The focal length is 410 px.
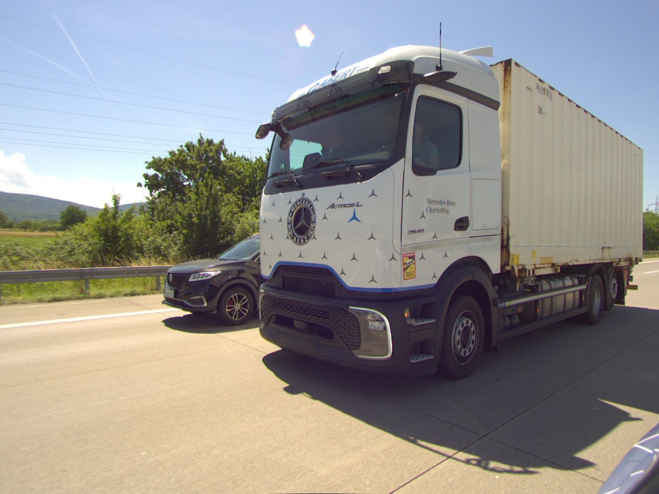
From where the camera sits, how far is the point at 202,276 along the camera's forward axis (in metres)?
7.96

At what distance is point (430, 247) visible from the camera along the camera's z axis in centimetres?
420

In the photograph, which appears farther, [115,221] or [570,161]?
[115,221]

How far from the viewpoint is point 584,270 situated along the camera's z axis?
7.75 m

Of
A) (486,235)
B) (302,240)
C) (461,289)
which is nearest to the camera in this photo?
(486,235)

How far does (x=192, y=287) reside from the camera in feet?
25.2

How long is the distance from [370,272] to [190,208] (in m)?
20.9

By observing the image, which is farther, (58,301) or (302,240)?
(58,301)

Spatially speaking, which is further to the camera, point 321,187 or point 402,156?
point 321,187

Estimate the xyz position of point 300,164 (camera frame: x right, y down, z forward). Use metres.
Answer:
(-0.42, -1.14, 5.91)

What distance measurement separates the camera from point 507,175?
5.24 metres

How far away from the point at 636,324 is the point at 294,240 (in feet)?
21.8

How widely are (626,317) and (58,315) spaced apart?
11408mm

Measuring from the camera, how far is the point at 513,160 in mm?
5499

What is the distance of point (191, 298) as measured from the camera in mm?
7945

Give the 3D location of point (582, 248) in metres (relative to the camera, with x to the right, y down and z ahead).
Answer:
(4.29, 0.02, 7.06)

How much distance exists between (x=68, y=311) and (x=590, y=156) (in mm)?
10587

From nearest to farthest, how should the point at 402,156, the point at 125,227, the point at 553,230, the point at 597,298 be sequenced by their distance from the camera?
1. the point at 402,156
2. the point at 553,230
3. the point at 597,298
4. the point at 125,227

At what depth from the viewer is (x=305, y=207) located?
5.33 m

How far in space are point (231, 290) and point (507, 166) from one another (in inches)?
193

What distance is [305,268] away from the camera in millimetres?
5401

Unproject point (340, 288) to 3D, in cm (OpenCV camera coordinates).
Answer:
(12, 48, 495)

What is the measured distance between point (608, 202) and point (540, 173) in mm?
3190
